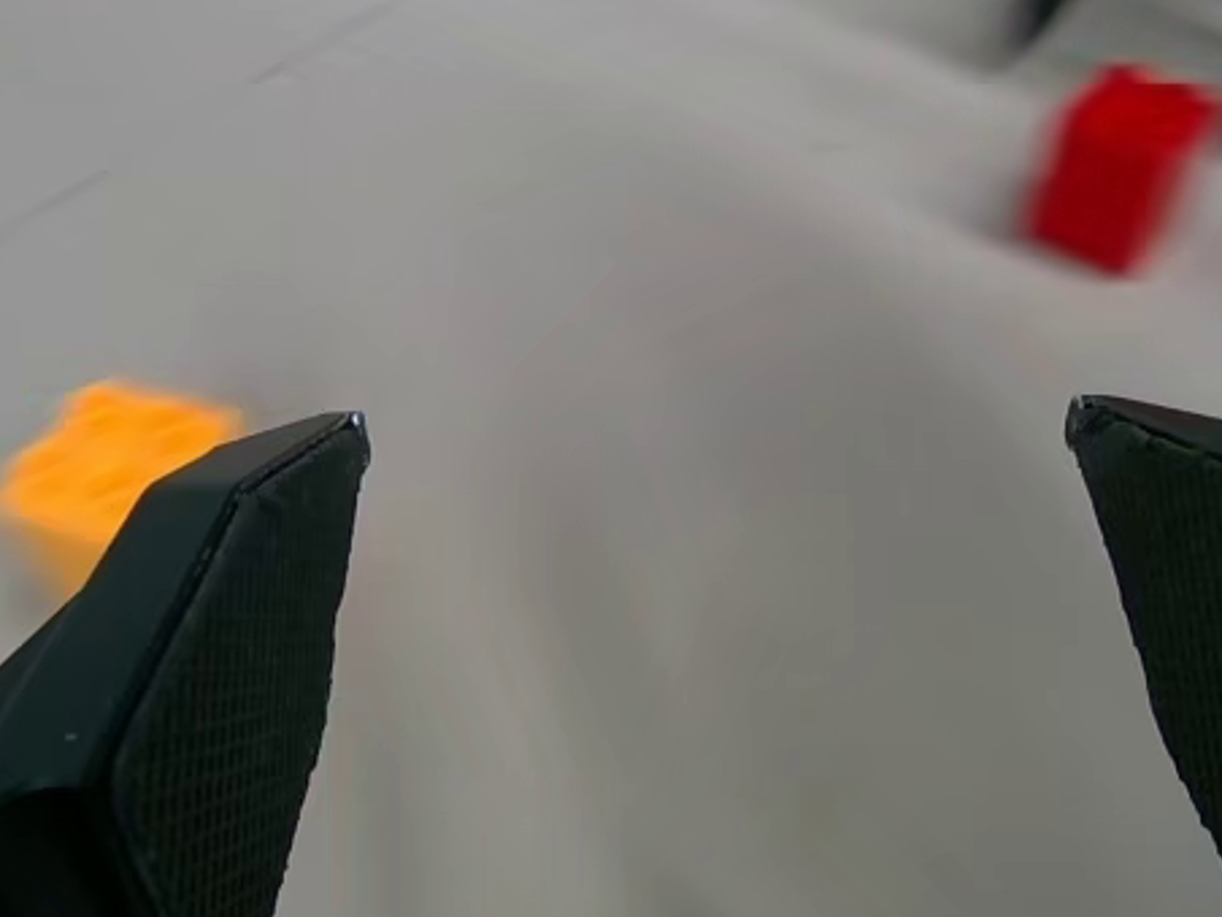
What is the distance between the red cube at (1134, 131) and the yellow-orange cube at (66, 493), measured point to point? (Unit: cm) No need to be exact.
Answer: 24 centimeters
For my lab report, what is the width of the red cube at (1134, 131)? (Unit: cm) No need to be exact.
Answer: 3 centimeters
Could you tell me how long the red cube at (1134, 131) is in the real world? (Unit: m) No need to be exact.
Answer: 0.05 meters
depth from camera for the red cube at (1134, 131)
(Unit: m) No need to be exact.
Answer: 0.26 meters
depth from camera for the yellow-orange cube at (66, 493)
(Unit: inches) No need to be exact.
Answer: 7 inches
